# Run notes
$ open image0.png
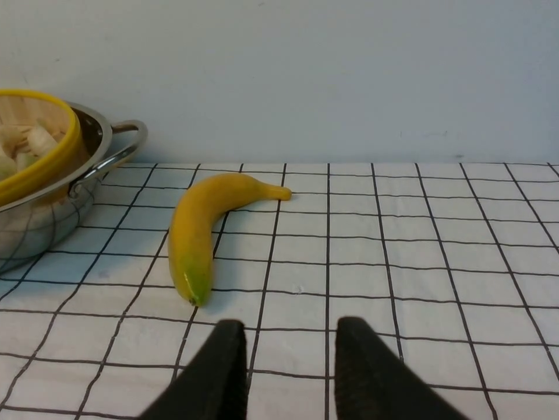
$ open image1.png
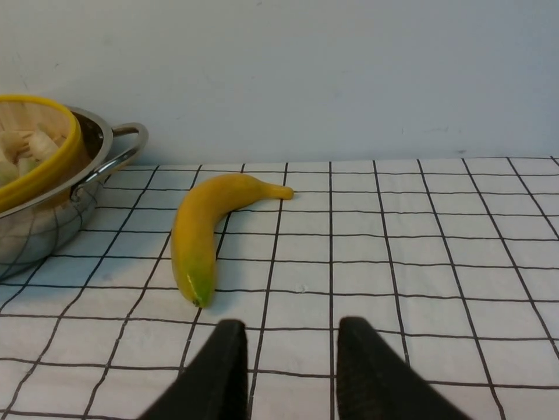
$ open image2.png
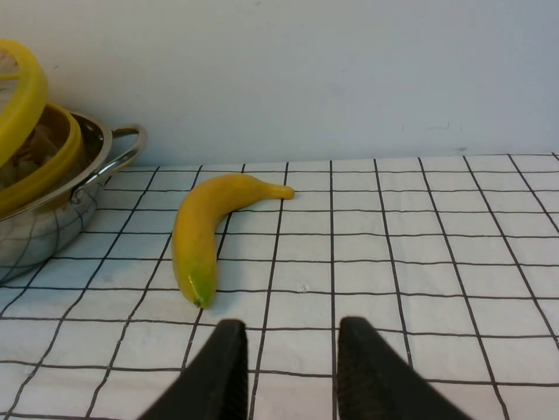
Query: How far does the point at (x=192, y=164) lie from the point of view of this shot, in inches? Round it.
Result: About 23 inches.
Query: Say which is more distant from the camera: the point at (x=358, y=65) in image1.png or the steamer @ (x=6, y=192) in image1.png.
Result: The point at (x=358, y=65) in image1.png.
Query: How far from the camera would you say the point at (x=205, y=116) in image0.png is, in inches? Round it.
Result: About 22 inches.
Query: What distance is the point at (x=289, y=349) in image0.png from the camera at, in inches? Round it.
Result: About 14 inches.
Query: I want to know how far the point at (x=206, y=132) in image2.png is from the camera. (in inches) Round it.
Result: About 22 inches.
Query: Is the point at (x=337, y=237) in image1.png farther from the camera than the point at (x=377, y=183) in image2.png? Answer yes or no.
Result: No.
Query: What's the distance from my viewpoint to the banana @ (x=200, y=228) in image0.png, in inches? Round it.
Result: About 17 inches.
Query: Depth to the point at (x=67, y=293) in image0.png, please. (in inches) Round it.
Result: About 16 inches.
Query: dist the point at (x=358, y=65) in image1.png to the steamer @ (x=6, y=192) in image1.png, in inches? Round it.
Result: About 13 inches.
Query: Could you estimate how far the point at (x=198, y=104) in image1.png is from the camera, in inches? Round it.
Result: About 22 inches.
